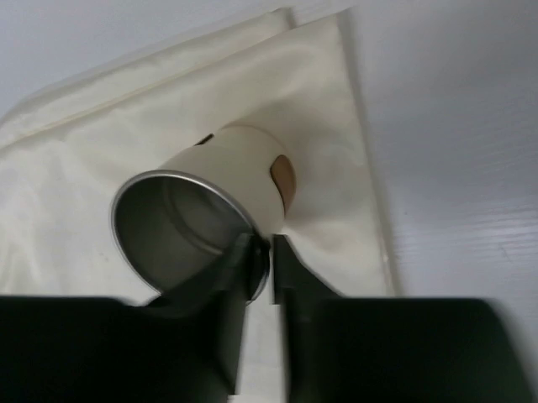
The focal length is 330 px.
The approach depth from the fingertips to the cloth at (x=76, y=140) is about 115 mm.
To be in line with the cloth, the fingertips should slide 150 mm left.
